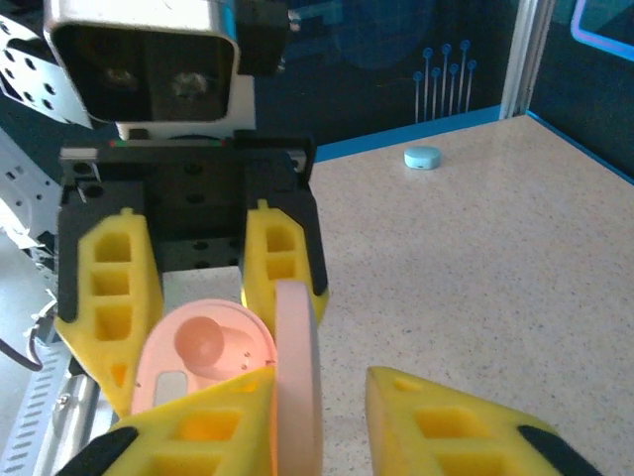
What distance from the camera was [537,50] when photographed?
71.8cm

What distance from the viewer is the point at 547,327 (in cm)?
41.8

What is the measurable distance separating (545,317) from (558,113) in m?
0.478

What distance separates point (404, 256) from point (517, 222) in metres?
0.171

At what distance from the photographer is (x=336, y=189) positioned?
2.151ft

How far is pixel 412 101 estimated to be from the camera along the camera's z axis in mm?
774

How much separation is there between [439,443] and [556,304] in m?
0.457

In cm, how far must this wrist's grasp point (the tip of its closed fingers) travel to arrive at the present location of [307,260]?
5.1

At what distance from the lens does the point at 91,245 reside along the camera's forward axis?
0.121 m

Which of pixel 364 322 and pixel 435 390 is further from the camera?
pixel 364 322

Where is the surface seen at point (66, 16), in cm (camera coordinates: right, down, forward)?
(-5.6, -5.0, 8.5)

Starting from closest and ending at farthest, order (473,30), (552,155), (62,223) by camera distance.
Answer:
(62,223) < (552,155) < (473,30)

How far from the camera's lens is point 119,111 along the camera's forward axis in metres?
0.111

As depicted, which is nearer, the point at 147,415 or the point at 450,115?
the point at 147,415

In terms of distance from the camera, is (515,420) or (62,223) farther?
(62,223)

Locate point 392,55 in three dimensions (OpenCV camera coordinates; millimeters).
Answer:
(136, -342, 707)

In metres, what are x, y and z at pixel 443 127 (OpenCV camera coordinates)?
(0.251, -0.230, 0.776)

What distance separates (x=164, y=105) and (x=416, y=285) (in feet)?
1.373

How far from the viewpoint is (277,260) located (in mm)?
132

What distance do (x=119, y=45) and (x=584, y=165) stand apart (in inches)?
28.05

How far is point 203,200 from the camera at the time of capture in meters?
0.150

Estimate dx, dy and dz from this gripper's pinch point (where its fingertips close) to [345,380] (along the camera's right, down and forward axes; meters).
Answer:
(0.027, 0.110, 0.312)

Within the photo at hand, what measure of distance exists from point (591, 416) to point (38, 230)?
558mm

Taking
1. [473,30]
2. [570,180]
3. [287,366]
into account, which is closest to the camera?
[287,366]

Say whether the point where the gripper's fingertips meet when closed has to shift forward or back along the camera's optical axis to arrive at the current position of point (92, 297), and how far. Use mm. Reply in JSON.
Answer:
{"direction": "forward", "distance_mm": 21}

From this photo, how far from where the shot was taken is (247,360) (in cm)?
11.2

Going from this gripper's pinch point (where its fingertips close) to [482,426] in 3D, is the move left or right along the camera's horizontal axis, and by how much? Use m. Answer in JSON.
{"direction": "right", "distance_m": 0.026}
